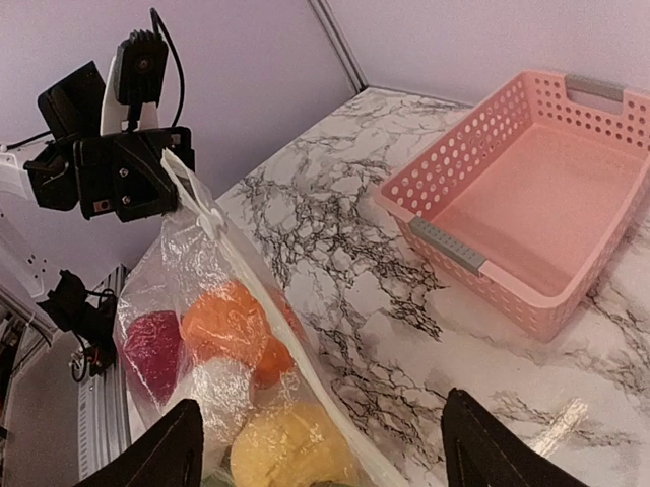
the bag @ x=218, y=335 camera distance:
183 millimetres
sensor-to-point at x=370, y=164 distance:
531 millimetres
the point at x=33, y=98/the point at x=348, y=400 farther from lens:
the point at x=33, y=98
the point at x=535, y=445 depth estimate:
192 millimetres
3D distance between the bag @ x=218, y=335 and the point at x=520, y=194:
344 millimetres
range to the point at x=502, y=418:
220 millimetres
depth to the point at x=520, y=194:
348 millimetres
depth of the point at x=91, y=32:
510 millimetres
